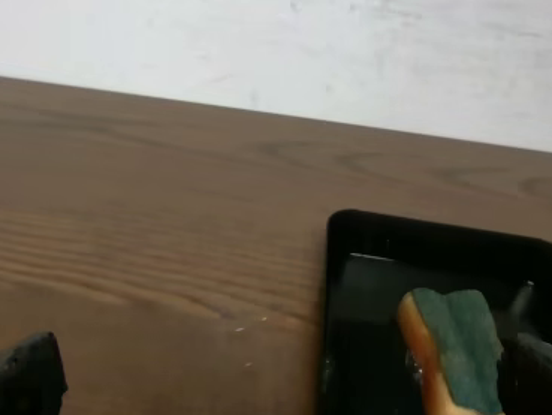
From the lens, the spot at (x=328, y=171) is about 49.6 centimeters away.
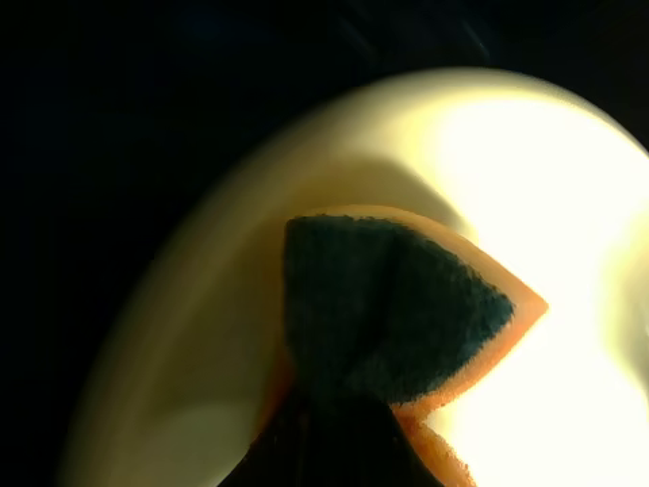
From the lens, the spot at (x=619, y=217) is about 14.5 centimeters away.
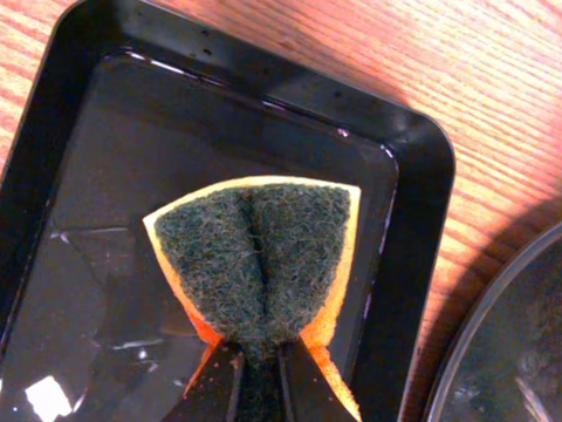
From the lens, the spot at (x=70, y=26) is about 14.5 centimeters away.
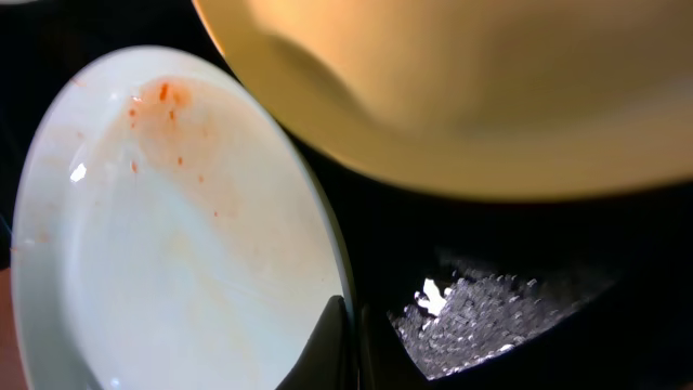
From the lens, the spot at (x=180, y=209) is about 14.4 centimeters away.
